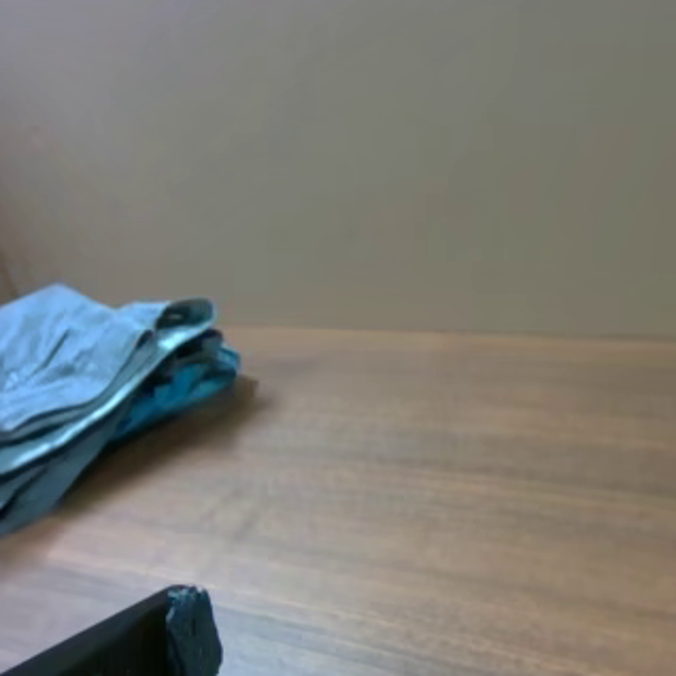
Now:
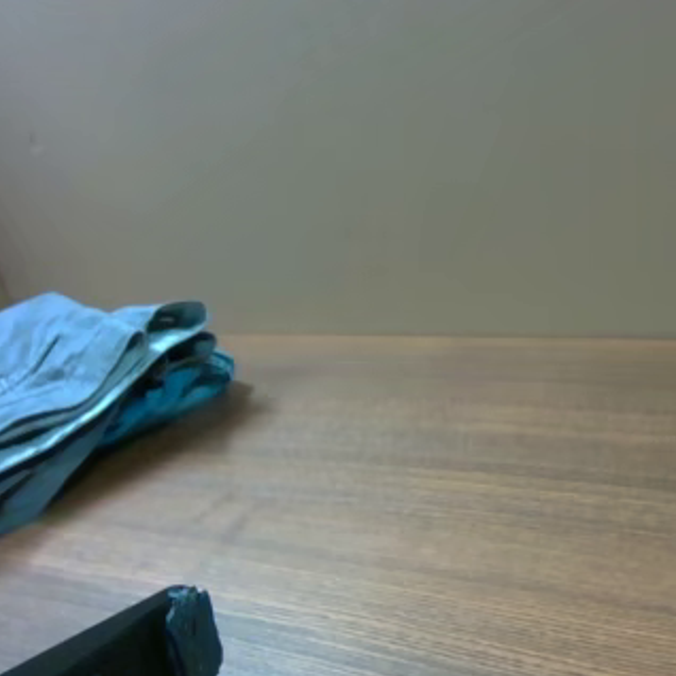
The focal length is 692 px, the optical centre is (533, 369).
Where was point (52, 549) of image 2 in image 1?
[67, 543]
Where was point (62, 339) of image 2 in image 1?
[72, 334]
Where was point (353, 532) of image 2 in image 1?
[361, 532]
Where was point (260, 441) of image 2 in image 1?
[266, 437]
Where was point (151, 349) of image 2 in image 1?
[160, 346]
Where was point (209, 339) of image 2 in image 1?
[216, 335]
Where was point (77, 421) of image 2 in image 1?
[89, 418]
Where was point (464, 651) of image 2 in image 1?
[469, 651]
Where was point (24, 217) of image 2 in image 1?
[27, 206]
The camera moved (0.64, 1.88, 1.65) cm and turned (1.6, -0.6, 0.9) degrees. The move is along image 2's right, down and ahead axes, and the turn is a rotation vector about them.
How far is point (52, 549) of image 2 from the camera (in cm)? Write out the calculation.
Match in image 1: (67, 543)
Lens distortion: too large to triangulate
Estimated depth ≈ 45.9 cm
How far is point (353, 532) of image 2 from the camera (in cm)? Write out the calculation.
Match in image 1: (361, 532)
Lens distortion: small
Without the rotation = (361, 532) rotated by (-1.6, 0.6, -0.9) degrees = (370, 555)
Disparity in y = 555 − 532 = 23 px
Pixels from centre = 555 − 369 = 186 px
Depth = (focal length × move down − pixels from centre × move ahead) ÷ disparity = (692 × 1.88 − 186 × 1.65) ÷ 23 = (1300.96 − 306.9) ÷ 23 = 994.06 ÷ 23 = 43.2 cm
